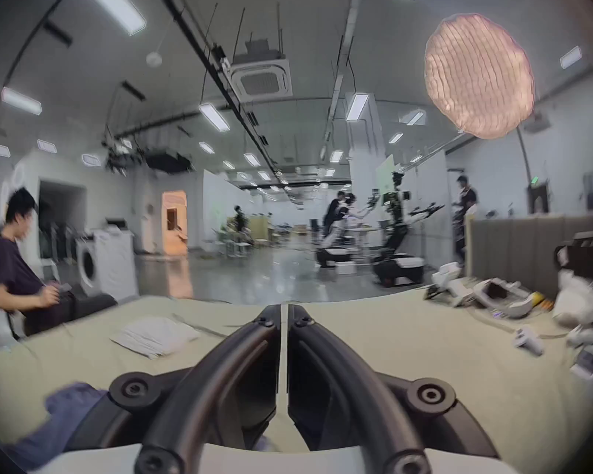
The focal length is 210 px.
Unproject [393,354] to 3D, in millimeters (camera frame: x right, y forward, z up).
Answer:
(278, 503, -341)

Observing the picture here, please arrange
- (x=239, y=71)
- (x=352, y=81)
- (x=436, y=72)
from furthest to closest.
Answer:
(x=352, y=81) > (x=239, y=71) > (x=436, y=72)

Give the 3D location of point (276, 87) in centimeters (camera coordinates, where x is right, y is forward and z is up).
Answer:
(-32.5, 291.9, 252.0)

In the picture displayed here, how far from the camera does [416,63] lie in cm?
325.6

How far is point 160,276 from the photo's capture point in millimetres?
3758

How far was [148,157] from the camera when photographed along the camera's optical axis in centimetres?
521.7

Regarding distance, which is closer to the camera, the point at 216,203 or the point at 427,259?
the point at 427,259

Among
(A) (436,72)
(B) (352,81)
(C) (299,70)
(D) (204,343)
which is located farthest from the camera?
(B) (352,81)

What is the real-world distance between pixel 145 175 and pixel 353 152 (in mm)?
7145

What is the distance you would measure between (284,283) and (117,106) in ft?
20.222

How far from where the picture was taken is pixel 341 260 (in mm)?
3883

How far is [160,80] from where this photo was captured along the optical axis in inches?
123.01

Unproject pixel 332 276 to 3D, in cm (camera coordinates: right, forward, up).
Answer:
(62.7, 354.7, -67.9)

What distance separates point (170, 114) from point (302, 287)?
18.455 ft

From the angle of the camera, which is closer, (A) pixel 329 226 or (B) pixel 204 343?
(B) pixel 204 343

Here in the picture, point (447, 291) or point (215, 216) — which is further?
point (215, 216)

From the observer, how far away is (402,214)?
8.223ft

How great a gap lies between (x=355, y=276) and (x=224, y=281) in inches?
89.06

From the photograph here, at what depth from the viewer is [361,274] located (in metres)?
3.402

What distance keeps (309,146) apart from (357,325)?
7.807 m

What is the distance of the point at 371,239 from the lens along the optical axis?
4289 mm

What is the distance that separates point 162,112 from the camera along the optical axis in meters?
4.245

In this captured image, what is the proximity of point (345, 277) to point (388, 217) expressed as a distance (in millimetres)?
1199
